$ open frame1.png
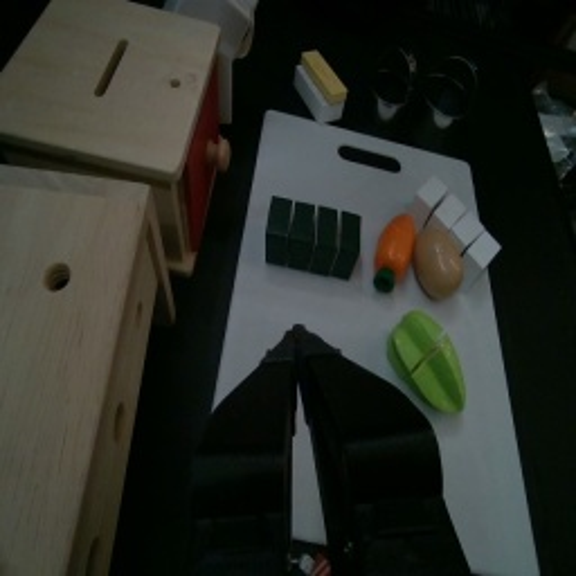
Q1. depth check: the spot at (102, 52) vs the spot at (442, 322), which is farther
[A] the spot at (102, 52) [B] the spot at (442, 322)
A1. [B]

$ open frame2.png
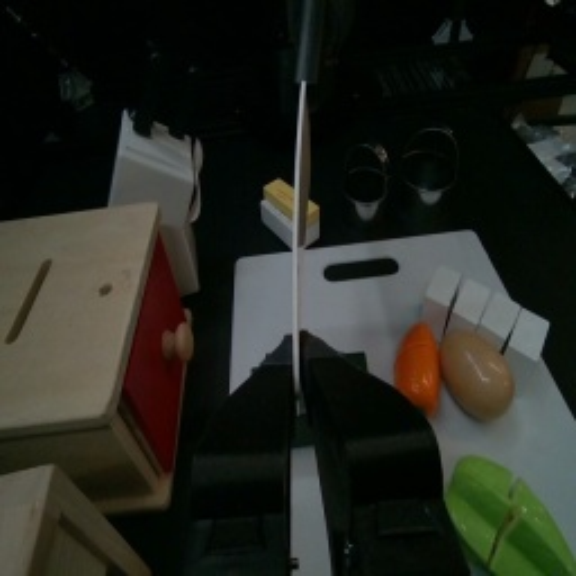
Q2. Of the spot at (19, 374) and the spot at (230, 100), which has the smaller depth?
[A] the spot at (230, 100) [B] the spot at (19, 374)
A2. [B]

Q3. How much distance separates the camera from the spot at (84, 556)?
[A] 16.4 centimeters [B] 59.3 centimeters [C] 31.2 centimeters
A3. [A]

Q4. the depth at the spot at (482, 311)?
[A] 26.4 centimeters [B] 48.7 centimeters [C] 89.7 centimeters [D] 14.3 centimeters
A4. [A]

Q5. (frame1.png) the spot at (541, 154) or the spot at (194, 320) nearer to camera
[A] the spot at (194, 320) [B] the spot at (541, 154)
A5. [A]

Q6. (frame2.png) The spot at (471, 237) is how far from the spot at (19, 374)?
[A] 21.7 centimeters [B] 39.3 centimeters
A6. [B]

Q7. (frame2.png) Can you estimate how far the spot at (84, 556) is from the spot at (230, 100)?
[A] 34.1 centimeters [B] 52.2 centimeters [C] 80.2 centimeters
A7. [B]

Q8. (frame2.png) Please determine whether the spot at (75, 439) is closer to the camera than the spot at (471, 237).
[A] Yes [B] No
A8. [A]

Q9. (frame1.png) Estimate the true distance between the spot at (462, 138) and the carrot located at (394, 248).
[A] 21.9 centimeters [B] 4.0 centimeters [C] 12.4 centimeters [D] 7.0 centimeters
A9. [A]

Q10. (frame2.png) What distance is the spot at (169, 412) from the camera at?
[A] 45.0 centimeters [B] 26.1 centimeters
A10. [B]

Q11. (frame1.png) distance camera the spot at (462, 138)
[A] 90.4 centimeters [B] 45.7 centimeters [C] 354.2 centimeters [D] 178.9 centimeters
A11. [B]

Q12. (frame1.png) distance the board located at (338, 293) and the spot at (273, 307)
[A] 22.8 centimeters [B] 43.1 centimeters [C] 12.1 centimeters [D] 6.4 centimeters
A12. [D]

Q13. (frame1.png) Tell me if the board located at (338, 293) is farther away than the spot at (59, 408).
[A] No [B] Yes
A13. [B]

